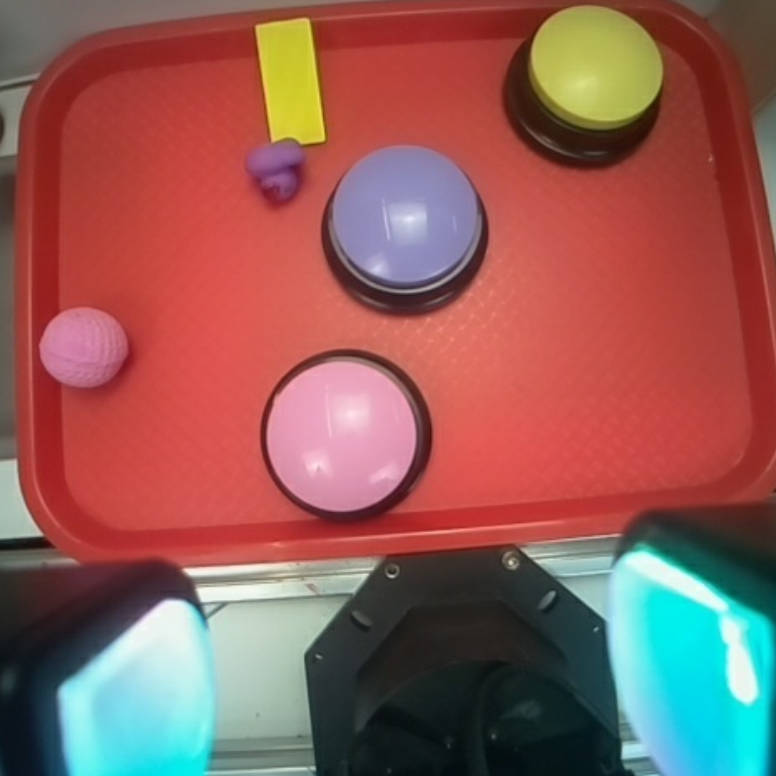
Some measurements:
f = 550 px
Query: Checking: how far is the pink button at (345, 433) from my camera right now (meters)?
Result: 0.26
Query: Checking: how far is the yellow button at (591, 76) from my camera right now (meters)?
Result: 0.28
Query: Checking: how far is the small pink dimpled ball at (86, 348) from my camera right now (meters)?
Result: 0.27
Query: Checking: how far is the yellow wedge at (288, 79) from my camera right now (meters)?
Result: 0.30
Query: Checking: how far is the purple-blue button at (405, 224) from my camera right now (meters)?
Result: 0.27
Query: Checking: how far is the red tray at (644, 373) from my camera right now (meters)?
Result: 0.30
